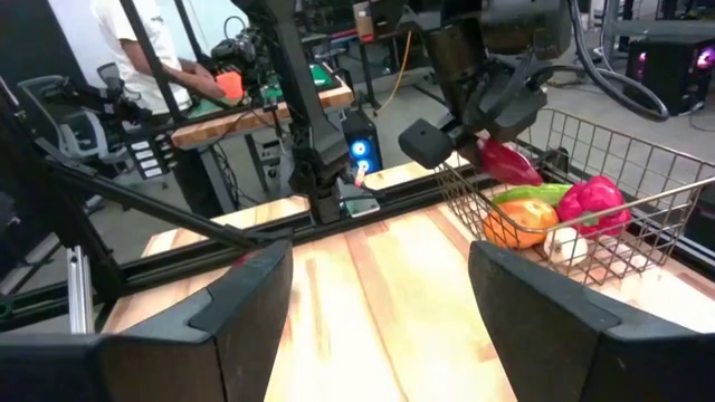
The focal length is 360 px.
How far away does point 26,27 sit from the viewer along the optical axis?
9.536ft

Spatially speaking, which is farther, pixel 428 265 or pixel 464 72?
pixel 428 265

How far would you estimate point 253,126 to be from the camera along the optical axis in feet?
5.101

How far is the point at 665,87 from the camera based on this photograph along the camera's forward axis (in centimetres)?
252.7

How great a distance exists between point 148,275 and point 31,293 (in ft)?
0.675

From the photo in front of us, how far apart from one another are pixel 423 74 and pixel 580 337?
15.579 feet

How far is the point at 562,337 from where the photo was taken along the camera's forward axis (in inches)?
2.66

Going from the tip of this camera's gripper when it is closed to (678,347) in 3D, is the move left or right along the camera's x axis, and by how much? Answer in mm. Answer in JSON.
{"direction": "right", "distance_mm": 31}

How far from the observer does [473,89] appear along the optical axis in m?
0.374

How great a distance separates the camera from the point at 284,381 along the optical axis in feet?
1.253

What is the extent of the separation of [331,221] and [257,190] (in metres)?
1.920

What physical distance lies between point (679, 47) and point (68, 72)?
15.471ft

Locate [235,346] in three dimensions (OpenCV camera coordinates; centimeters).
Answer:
(-2.2, 2.7, 6.6)

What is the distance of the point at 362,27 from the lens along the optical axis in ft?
11.681

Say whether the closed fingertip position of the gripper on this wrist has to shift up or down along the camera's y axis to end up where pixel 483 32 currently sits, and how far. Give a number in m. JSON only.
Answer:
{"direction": "up", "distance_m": 0.165}

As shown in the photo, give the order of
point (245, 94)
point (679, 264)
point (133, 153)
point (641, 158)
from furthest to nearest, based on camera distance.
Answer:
point (641, 158) → point (245, 94) → point (133, 153) → point (679, 264)

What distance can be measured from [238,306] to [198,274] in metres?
0.576

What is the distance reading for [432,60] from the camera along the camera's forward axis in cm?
37.0

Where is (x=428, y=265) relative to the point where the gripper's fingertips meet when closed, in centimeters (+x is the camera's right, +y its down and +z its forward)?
(8.9, 7.3, 38.6)

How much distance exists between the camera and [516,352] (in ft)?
0.273

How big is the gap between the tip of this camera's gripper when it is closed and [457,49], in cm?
30.1

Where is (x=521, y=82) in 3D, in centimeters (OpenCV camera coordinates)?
(15.9, -11.1, 34.9)

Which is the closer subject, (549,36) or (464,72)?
(549,36)

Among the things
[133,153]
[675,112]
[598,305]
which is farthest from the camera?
[675,112]

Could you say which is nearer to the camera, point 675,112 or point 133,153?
point 133,153

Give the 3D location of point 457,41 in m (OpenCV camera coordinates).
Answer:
(0.097, -0.148, 0.343)

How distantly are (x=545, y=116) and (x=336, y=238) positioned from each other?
9.517ft
